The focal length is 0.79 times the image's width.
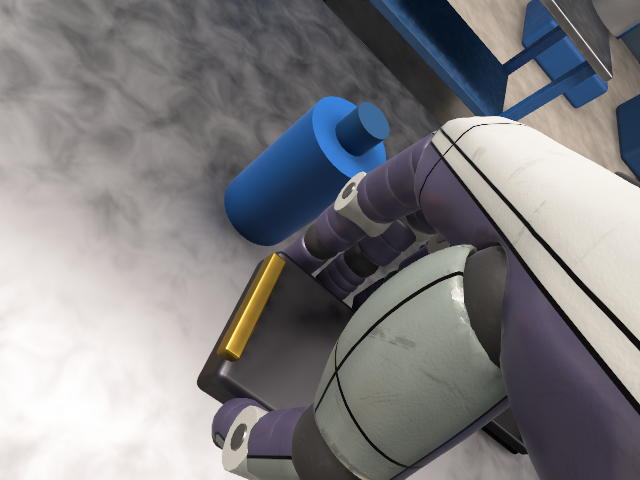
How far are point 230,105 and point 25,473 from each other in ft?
1.570

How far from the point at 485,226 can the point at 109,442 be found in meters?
0.454

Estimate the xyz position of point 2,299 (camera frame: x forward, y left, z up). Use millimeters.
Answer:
(437, 272, -51)

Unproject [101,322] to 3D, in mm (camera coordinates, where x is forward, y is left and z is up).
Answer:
(480, 206, -78)

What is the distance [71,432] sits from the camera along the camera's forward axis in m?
0.432

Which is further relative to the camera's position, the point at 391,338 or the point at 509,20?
the point at 509,20

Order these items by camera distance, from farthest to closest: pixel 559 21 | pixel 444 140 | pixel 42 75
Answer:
pixel 559 21
pixel 42 75
pixel 444 140

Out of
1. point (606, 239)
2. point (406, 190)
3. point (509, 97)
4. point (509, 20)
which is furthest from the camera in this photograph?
point (509, 20)

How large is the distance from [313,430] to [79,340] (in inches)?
16.73

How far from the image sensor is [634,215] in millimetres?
67

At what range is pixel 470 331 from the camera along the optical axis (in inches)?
3.11

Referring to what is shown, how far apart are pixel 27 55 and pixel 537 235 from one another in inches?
23.71

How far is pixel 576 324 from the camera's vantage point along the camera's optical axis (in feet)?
0.203

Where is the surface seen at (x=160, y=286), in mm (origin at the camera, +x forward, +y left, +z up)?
(530, 166, -48)

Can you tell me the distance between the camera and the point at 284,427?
0.371 feet

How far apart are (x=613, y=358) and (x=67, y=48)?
64.0 cm

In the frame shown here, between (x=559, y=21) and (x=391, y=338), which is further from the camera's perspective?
(x=559, y=21)

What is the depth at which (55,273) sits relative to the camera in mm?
471

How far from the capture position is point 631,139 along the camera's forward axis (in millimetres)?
4708

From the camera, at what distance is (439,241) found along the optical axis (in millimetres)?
180

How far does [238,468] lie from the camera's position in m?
0.124

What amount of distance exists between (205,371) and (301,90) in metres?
0.695
